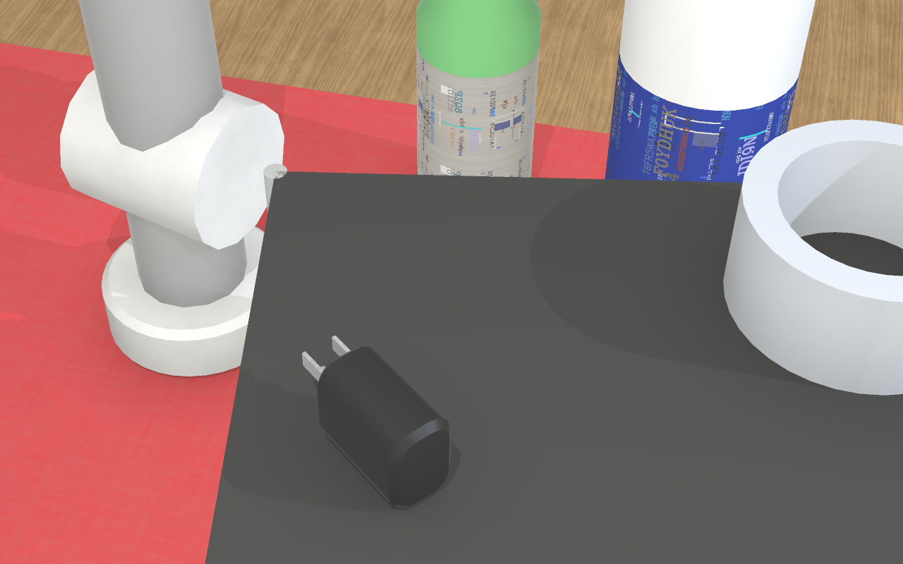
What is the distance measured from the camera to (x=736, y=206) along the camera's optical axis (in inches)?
23.41

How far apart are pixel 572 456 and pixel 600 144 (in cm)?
42.3

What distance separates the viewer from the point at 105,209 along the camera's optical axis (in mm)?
843

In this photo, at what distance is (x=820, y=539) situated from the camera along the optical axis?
474 mm

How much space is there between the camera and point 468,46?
0.73 metres

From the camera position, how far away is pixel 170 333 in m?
0.72

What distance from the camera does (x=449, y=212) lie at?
59.0 centimetres

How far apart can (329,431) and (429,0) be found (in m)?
0.33

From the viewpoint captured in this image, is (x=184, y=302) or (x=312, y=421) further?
(x=184, y=302)

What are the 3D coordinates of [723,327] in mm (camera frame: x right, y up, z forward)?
(104, -17, 544)

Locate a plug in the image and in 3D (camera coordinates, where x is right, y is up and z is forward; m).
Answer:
(382, 424), at (-0.023, -0.046, 0.461)

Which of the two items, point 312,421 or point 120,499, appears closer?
point 312,421

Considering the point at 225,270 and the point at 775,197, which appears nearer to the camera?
the point at 775,197

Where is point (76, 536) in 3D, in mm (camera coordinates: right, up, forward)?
(-178, -121, 674)

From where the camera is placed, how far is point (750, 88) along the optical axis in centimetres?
65.6

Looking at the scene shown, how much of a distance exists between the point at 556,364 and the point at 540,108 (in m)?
1.65

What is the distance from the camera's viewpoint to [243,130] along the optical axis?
67.3 cm

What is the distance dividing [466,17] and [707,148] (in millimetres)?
146
